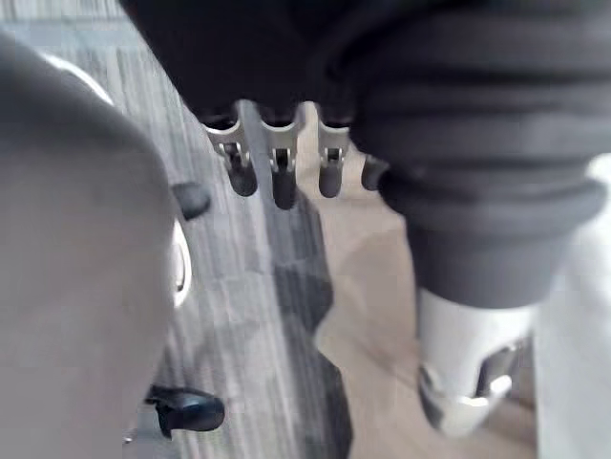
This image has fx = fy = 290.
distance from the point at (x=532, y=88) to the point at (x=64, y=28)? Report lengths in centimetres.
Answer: roughly 72.7 cm
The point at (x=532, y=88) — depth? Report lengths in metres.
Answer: It's roughly 0.044 m from the lens.
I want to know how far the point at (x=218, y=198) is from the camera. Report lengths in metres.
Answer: Estimated at 0.584 m.
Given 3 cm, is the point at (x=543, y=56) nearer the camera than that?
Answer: nope
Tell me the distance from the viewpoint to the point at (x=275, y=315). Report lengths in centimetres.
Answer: Around 63.2 cm.
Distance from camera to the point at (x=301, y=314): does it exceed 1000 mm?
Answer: nope
